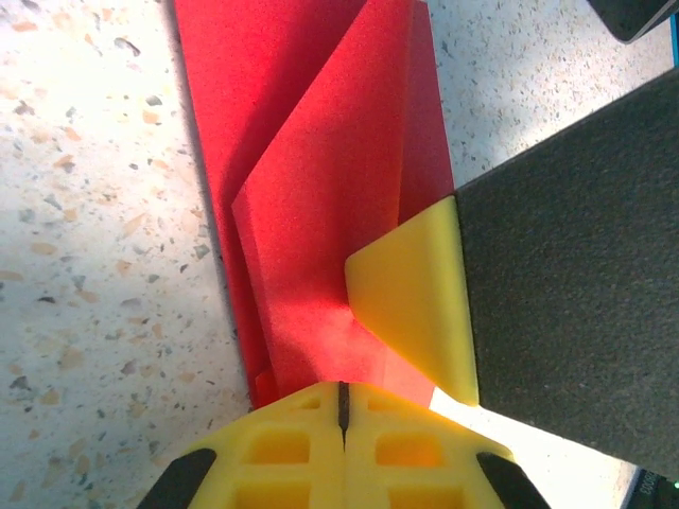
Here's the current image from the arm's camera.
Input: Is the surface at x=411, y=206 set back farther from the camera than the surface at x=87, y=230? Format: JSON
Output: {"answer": true}
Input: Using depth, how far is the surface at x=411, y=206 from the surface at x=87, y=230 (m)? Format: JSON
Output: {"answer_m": 0.090}
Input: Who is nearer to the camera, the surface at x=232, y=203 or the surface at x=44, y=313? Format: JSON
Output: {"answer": "surface at x=44, y=313"}
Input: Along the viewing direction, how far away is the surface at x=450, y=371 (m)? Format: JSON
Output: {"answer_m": 0.068}
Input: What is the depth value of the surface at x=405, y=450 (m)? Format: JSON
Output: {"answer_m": 0.072}
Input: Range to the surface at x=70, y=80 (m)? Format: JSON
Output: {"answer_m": 0.073}
